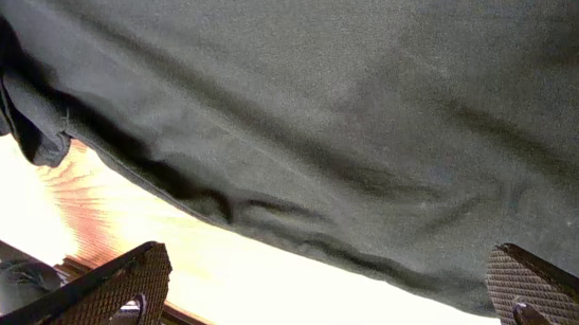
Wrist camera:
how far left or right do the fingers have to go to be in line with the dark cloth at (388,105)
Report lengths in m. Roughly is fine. My estimate is 0.03 metres right.
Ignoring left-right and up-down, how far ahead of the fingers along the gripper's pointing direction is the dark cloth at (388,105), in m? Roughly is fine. 0.08 metres or so.
